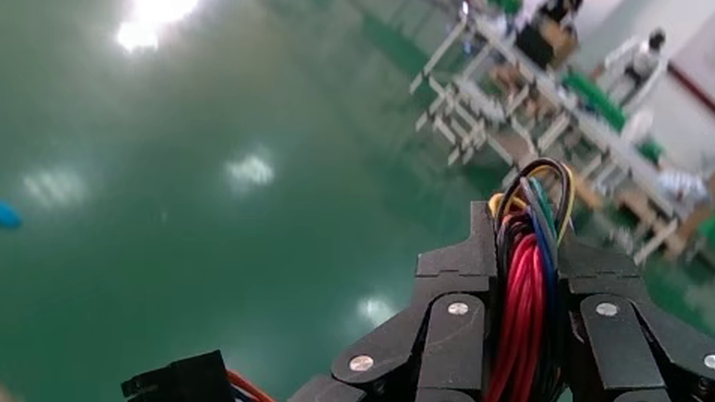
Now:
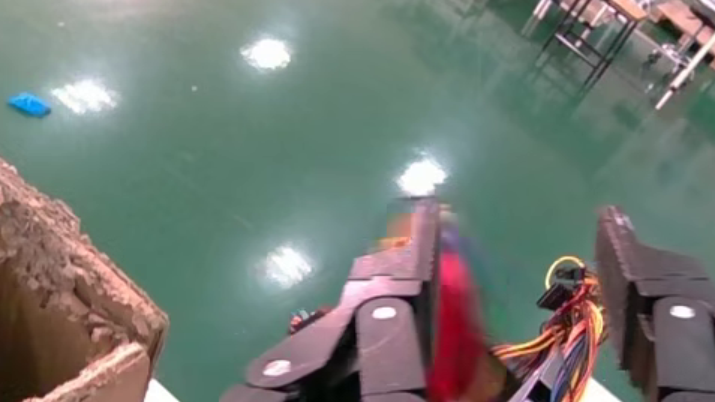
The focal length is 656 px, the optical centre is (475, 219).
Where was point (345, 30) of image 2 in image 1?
[322, 178]
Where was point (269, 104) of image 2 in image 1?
[234, 239]
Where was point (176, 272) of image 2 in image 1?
[102, 397]
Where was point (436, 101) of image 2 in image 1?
[396, 256]
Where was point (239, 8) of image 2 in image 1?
[226, 145]
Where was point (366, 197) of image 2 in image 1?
[309, 343]
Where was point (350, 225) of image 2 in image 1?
[287, 370]
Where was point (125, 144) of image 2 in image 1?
[85, 262]
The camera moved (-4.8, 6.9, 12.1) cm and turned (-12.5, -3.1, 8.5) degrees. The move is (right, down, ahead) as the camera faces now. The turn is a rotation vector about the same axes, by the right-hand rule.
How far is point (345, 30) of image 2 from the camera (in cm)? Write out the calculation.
In image 1: (322, 178)
Lens distortion: small
With the camera's turn undone = (322, 178) rotated by (12.5, 3.1, -8.5) degrees = (339, 53)
Disparity in y = 53 - 30 = 23 px
Pixels from centre = 53 - 219 = -166 px
Depth = (focal length * move down - pixels from centre * move ahead) / disparity = (656 * 6.9 - (-166) * 12.1) / 23 = (4526.4 - (-2008.6)) / 23 = 6535 / 23 = 284.1 cm
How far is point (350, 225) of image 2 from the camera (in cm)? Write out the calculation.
In image 1: (287, 370)
Lens distortion: small
With the camera's turn undone = (287, 370) rotated by (12.5, 3.1, -8.5) degrees = (343, 246)
Disparity in y = 246 - 225 = 21 px
Pixels from centre = 246 - 219 = 27 px
Depth = (focal length * move down - pixels from centre * move ahead) / disparity = (656 * 6.9 - 27 * 12.1) / 21 = (4526.4 - 326.7) / 21 = 4199.7 / 21 = 200.0 cm
